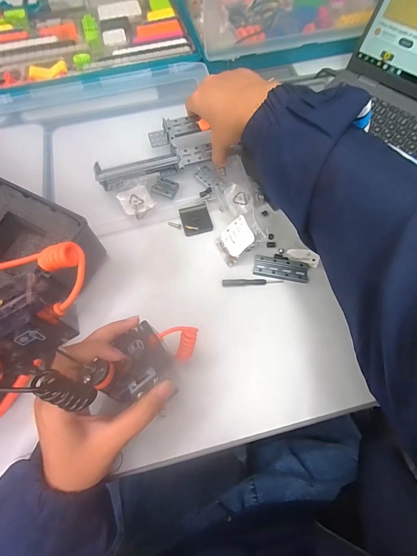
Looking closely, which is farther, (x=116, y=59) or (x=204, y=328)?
(x=116, y=59)

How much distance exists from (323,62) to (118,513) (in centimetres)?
76.0

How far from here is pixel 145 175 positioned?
15.82 inches

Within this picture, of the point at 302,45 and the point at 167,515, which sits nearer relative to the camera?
the point at 167,515

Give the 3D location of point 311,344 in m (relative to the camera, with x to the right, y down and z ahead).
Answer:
(0.112, 0.073, 0.320)

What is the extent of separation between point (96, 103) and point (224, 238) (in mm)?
309

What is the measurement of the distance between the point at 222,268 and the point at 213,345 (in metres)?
0.096

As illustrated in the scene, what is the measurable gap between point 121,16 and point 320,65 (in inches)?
14.24

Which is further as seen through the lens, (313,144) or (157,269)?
(157,269)

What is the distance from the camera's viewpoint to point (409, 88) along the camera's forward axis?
0.451 m

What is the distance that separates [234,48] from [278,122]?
324 mm

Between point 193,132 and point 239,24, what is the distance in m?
0.271

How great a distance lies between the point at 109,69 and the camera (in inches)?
18.24

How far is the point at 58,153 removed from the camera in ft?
1.454

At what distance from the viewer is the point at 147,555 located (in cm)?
36.8

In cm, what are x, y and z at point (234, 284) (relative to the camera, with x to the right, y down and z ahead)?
(3.1, 0.8, 35.4)

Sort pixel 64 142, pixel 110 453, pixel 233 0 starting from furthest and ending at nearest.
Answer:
pixel 233 0 → pixel 64 142 → pixel 110 453

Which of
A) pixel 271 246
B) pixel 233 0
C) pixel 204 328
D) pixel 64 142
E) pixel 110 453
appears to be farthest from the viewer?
pixel 233 0

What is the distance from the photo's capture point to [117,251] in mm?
365

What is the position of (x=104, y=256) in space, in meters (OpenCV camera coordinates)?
(-0.124, -0.026, 0.353)

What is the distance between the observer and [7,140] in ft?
1.442

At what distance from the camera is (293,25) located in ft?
1.657

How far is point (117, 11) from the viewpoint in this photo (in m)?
0.528
